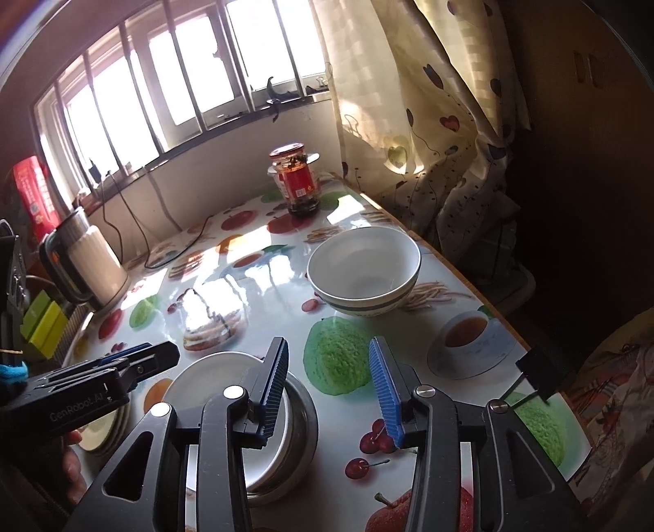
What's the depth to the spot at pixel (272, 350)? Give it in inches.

I'd say 4.2 inches.

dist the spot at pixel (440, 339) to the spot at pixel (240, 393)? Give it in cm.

Just about 20.0 centimetres.

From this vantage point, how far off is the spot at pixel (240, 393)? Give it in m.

Somewhere near 0.075 metres.

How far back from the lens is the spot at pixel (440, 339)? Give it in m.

It's roughly 0.218 metres from the lens.

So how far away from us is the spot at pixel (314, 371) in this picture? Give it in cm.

It's roughly 22.9 centimetres from the lens.

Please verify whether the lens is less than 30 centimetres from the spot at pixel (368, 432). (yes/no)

yes

